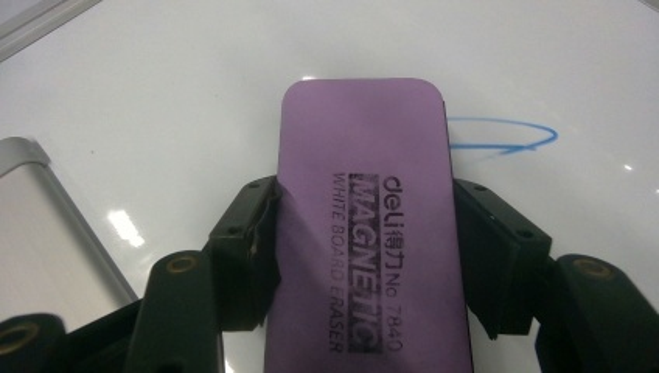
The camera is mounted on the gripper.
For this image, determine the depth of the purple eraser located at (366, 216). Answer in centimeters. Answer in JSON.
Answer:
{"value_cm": 8}
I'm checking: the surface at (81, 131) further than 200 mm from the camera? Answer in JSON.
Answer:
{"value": false}
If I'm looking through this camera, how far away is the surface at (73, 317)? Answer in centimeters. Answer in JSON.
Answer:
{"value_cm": 11}
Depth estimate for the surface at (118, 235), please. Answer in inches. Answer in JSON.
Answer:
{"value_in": 5}
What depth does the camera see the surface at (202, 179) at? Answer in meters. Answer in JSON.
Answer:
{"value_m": 0.13}
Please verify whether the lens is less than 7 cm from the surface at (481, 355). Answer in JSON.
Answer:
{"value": false}
